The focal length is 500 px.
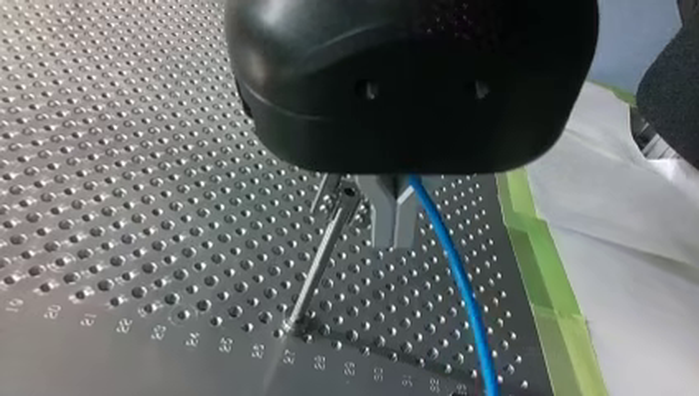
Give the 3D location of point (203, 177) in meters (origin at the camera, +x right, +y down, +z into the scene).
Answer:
(-0.122, -0.029, 0.405)

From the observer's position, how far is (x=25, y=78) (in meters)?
0.420

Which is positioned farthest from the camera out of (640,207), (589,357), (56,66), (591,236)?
(640,207)

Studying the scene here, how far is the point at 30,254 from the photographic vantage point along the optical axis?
31.2cm

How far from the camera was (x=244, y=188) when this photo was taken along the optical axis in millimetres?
410

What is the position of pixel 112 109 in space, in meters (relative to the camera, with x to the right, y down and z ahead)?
(-0.206, -0.088, 0.427)

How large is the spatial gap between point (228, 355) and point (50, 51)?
34.2cm

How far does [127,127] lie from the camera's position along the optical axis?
41.8 cm

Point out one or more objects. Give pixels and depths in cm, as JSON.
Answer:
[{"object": "post", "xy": [319, 264], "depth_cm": 29.0}]

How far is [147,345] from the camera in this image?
0.962 feet

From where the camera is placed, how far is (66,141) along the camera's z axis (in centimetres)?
38.6

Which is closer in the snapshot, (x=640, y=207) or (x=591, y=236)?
(x=591, y=236)

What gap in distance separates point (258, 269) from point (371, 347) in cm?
9.7

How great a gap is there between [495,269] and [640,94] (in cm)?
60.5

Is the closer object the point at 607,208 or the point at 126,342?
the point at 126,342

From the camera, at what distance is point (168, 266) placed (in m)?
0.336

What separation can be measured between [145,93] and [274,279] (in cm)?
22.9

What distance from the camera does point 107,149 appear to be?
394mm
